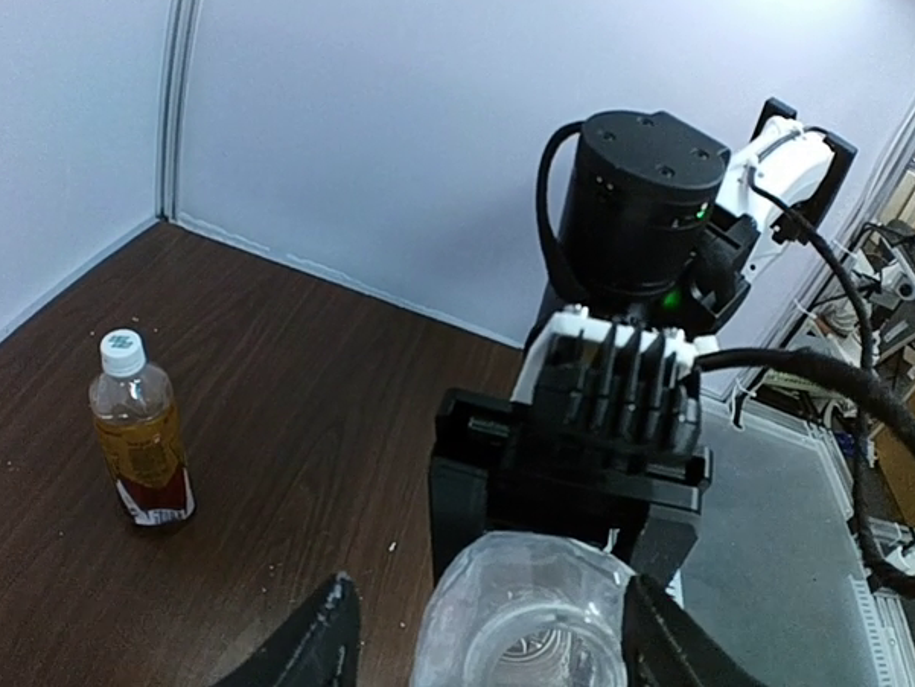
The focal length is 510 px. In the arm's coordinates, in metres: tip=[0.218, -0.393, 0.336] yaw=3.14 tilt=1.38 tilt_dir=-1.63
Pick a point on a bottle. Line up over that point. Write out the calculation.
Bottle: pixel (131, 398)
Spot straight below the gripper: (467, 632)
Gap right in the picture: about -0.200 m
Gap up in the picture: about 0.164 m
Picture right, in the arm's axes = (cos(yaw), sin(yaw)) = (cos(3.14), sin(3.14)) = (-1.000, 0.002)
Picture up, in the arm's axes = (-sin(yaw), cos(yaw)) = (-0.002, -1.000)
Move = gap right * picture right + gap up * picture up = -0.200 * (-1.000, 0.002) + 0.164 * (-0.002, -1.000) = (0.200, -0.164) m
Target = tip + move = (0.218, -0.393) + (0.200, -0.164) = (0.418, -0.557) m
Length of the move = sqrt(0.200^2 + (-0.164)^2) = 0.259 m
Lined up before moving (within 0.02 m)? 0.259 >= 0.02, so no
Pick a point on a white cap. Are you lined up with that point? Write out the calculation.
White cap: pixel (122, 348)
Spot straight below the gripper: (467, 632)
Gap right in the picture: about -0.208 m
Gap up in the picture: about 0.174 m
Picture right, in the arm's axes = (cos(yaw), sin(yaw)) = (cos(3.14), sin(3.14)) = (-1.000, 0.002)
Picture up, in the arm's axes = (-sin(yaw), cos(yaw)) = (-0.002, -1.000)
Move = gap right * picture right + gap up * picture up = -0.208 * (-1.000, 0.002) + 0.174 * (-0.002, -1.000) = (0.208, -0.174) m
Target = tip + move = (0.218, -0.393) + (0.208, -0.174) = (0.426, -0.567) m
Length of the move = sqrt(0.208^2 + (-0.174)^2) = 0.271 m
Lined up (within 0.02 m)? 0.271 >= 0.02, so no
